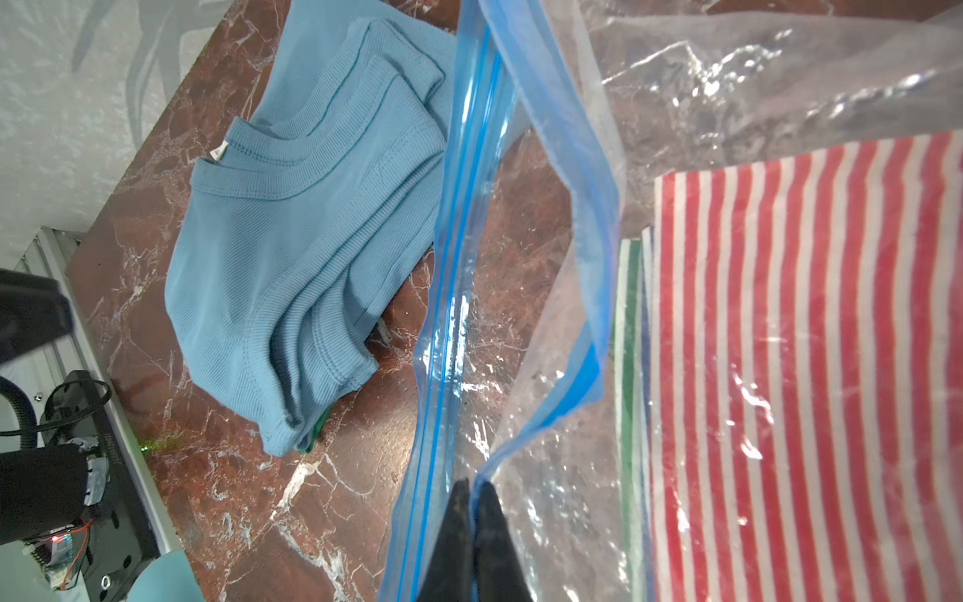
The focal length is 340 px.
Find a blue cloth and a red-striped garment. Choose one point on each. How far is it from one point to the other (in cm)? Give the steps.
Blue cloth: at (312, 211), depth ≈ 23.2 cm
Red-striped garment: at (804, 500), depth ≈ 13.2 cm
Difference across the image ≈ 27.2 cm
Depth difference = 23.2 − 13.2 = 10.0 cm
Straight-line distance = √(difference across the image² + depth difference²) = √(27.2² + 10.0²) = 29.0 cm
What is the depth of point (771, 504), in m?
0.135
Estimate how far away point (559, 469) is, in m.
0.181
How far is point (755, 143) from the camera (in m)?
0.174
